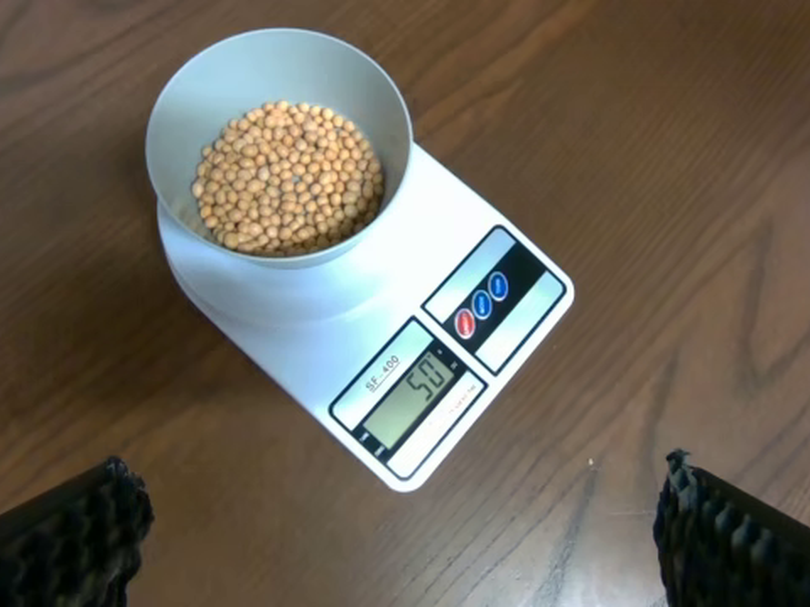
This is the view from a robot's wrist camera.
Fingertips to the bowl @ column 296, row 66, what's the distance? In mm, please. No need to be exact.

249 millimeters

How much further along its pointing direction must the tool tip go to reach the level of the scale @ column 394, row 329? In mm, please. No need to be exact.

185 millimeters

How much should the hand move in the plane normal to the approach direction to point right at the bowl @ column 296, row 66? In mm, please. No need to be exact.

Left 55 millimeters, up 58 millimeters

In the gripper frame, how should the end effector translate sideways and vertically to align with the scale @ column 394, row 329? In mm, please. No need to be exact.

Left 5 millimeters, down 68 millimeters

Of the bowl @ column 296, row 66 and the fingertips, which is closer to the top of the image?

The bowl @ column 296, row 66

